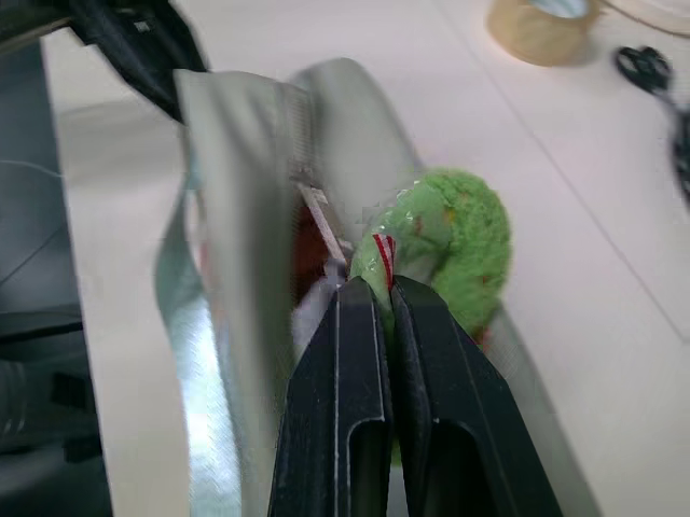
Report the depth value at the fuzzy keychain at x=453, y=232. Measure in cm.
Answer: 10.9 cm
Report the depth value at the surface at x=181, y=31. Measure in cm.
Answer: 17.2 cm
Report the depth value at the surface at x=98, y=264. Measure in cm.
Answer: 27.9 cm
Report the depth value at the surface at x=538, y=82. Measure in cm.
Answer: 43.6 cm
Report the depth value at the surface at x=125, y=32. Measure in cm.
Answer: 16.2 cm
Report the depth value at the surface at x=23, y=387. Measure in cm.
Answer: 42.6 cm
